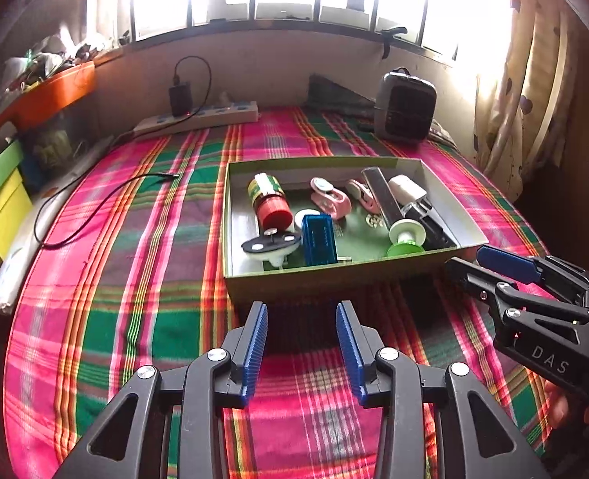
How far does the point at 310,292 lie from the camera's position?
16.9cm

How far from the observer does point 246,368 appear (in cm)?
7.4

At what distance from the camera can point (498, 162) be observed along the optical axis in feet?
1.410

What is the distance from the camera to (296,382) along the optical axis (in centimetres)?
13.4

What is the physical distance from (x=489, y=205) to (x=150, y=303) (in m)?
0.459

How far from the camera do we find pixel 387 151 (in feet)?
1.200

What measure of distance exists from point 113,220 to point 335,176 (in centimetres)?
26.8

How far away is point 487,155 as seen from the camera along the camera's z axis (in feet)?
1.462

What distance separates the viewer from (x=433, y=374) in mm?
61

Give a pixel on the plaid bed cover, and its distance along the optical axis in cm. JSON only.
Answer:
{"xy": [143, 199], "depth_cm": 25.0}

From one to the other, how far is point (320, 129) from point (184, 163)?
243 millimetres

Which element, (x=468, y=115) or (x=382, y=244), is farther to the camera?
(x=468, y=115)

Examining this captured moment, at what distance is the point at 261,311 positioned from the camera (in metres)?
0.110

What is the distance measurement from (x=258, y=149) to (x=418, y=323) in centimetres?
29.8

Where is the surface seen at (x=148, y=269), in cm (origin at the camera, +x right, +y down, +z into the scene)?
(-13.0, 2.6, 18.5)

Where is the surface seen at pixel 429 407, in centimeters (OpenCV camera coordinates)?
(9.2, 11.5, 11.6)

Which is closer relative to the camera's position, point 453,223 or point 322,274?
point 322,274

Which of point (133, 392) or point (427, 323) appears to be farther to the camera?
point (427, 323)
